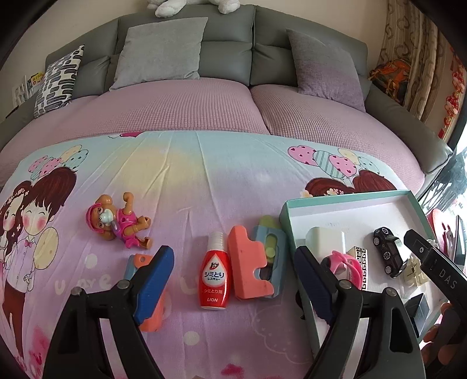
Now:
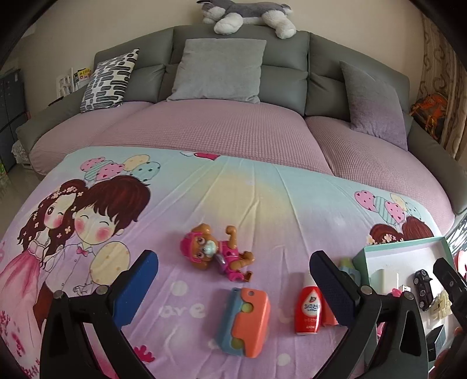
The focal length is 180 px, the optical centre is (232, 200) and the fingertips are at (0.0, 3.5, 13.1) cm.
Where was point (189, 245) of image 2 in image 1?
[91, 216]
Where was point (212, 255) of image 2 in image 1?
[110, 223]
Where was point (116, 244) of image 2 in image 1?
[49, 230]
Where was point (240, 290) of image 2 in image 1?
[134, 256]
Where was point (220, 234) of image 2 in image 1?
[121, 203]
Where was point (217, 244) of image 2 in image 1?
[114, 212]
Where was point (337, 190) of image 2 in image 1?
[266, 147]
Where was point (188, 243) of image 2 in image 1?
[90, 215]
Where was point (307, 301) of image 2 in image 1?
[207, 268]
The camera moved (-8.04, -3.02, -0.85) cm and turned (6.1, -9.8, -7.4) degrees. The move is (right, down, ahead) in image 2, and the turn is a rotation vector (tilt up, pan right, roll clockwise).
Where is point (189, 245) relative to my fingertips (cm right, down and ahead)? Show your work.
Same point in image 1: (91, 216)
Lens distortion: too large to triangulate
Estimated depth ≈ 17.5 cm
Right of the camera ≈ -4.4 cm
Down from the camera ≈ 4.5 cm
Offset = (right, down, depth) − fingertips = (-4.4, 4.5, 17.5) − (0.0, 3.5, 13.1) = (-4.4, 1.0, 4.4) cm
Between the fingers? no
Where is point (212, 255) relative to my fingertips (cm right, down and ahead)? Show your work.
Same point in image 1: (110, 223)
Lens distortion: too large to triangulate
Estimated depth ≈ 17.8 cm
Right of the camera ≈ -2.0 cm
Down from the camera ≈ 5.6 cm
Offset = (right, down, depth) − fingertips = (-2.0, 5.6, 17.8) − (0.0, 3.5, 13.1) = (-2.0, 2.1, 4.7) cm
Between the fingers? no
